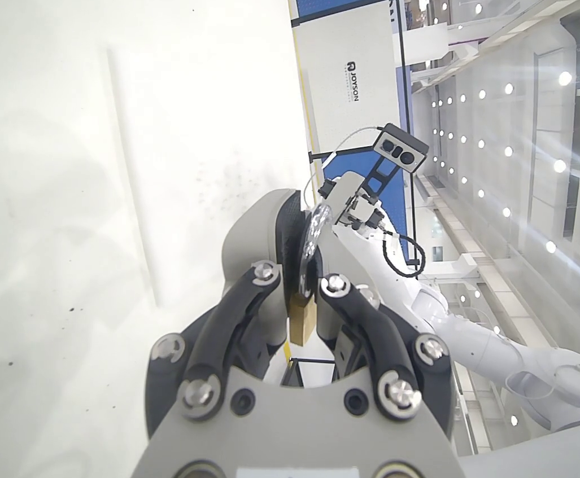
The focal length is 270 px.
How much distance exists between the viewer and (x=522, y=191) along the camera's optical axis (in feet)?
13.12

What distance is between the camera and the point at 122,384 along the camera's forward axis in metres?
0.20

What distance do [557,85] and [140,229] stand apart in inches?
194.81

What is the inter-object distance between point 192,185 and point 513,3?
5.33m

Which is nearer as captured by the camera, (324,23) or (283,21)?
(283,21)

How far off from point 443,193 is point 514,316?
9.501 ft

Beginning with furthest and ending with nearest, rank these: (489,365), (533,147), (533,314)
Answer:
(533,314) → (533,147) → (489,365)

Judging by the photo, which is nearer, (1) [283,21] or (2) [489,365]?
(2) [489,365]

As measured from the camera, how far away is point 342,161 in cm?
303.8

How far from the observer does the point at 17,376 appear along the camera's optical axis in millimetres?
137

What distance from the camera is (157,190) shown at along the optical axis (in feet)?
0.72

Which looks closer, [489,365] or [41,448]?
[41,448]

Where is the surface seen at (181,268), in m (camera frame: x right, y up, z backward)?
(-0.098, -0.027, -0.249)

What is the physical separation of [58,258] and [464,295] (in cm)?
661.9

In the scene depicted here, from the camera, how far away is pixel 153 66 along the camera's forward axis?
21.1 centimetres

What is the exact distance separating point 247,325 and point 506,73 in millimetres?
5704

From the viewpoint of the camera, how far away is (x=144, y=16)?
0.20 metres

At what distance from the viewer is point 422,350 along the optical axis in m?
0.07

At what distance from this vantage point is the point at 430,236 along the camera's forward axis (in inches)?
238.68

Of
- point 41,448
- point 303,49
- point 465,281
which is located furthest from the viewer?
point 465,281

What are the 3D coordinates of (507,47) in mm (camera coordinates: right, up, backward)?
(3394, 2964, -3573)

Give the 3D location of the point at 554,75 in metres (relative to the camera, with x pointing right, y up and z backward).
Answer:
(3.474, 2.118, -2.951)

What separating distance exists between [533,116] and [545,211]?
1416 mm
